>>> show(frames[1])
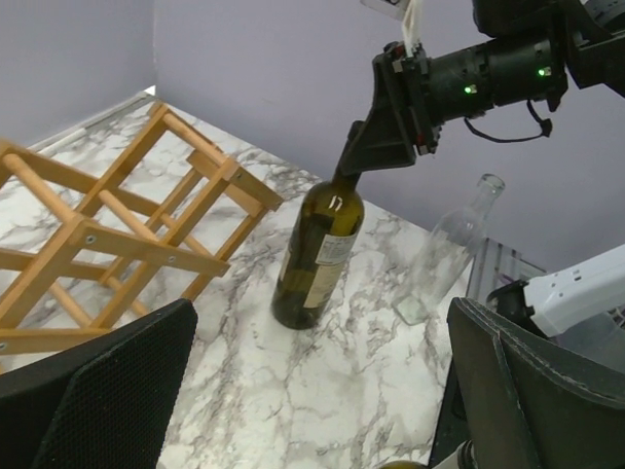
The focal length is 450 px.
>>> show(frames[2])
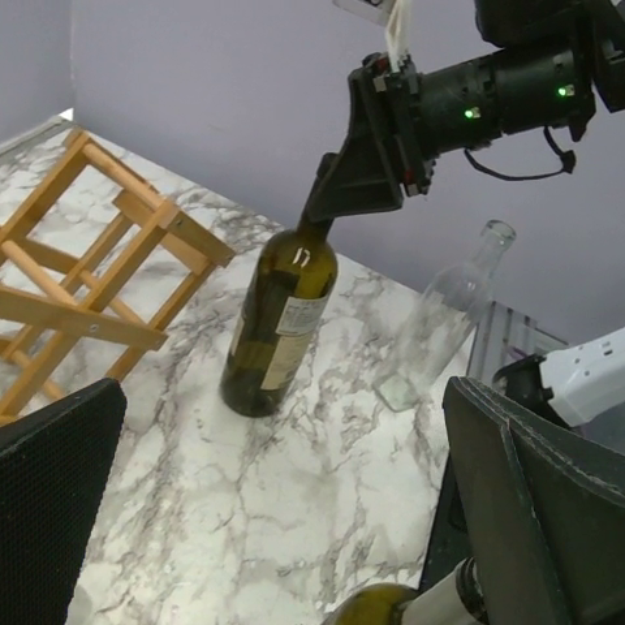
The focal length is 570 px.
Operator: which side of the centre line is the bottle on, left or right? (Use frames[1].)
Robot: Right
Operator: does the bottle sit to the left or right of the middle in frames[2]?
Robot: Right
